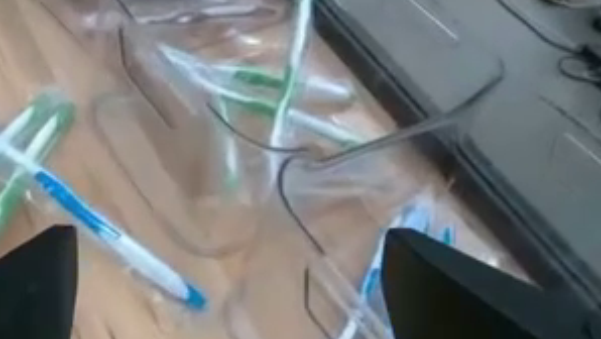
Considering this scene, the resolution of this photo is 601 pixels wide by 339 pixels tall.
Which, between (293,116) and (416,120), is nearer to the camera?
(293,116)

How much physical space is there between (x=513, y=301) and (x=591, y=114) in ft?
9.766

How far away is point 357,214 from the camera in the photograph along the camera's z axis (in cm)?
47.2

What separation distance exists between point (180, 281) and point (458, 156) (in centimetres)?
27.2

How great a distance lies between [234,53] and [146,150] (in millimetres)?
150

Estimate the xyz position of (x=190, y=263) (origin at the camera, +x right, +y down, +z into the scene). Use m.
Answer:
(-0.066, 0.055, 0.383)

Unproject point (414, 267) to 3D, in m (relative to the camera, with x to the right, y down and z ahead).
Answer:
(0.016, 0.014, 0.100)

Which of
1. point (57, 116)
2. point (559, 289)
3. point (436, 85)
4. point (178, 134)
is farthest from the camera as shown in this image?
point (436, 85)

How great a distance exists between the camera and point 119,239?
35.8cm

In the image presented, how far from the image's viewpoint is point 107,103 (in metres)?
0.442

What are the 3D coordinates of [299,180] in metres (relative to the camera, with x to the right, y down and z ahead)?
(-0.003, 0.007, 0.473)

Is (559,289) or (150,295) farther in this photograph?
(559,289)

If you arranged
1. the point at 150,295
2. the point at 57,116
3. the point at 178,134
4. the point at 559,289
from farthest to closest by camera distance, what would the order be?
the point at 559,289 > the point at 178,134 > the point at 57,116 > the point at 150,295

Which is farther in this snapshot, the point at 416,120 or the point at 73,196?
the point at 416,120

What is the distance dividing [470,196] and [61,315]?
470 mm

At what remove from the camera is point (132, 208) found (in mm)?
390

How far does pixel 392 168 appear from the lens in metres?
0.524

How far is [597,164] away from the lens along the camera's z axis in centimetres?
47.0

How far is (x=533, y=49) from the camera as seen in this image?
3.058m

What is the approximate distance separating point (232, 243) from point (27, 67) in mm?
189

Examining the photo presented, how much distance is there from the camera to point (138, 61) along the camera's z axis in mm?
480

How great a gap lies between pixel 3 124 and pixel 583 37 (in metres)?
3.342

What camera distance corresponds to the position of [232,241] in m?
0.408
